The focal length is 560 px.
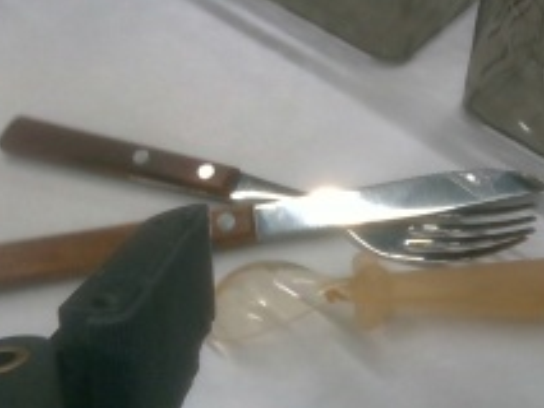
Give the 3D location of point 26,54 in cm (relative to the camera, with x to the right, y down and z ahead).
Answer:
(-11.4, -7.1, 27.6)

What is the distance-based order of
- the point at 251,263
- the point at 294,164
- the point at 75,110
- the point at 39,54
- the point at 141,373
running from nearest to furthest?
the point at 141,373, the point at 251,263, the point at 294,164, the point at 75,110, the point at 39,54

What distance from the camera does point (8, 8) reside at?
300 mm

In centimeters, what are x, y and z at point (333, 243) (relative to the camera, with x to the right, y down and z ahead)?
(2.2, 1.4, 19.3)

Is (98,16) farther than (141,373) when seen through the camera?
Yes

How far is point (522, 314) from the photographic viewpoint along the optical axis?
16.0cm

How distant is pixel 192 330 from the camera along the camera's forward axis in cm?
8.9

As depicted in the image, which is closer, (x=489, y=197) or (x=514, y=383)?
(x=514, y=383)

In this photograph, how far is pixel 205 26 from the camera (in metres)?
0.274

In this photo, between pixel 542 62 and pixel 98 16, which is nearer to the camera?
pixel 542 62

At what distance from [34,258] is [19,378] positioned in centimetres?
13.8

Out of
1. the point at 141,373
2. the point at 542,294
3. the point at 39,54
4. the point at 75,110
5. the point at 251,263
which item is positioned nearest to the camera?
the point at 141,373

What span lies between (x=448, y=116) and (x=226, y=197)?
0.318ft

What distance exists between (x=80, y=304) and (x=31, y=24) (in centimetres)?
26.0

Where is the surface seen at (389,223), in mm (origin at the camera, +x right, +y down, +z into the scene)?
(41, 7, 191)

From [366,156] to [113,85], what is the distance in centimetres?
12.0

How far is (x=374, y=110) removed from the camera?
228mm

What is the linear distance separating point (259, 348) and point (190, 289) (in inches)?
3.64

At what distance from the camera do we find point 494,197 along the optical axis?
19.2 centimetres

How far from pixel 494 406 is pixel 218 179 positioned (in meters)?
0.118

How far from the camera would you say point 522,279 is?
15.8 cm

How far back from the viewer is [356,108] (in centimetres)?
23.0

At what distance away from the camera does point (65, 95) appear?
0.255m
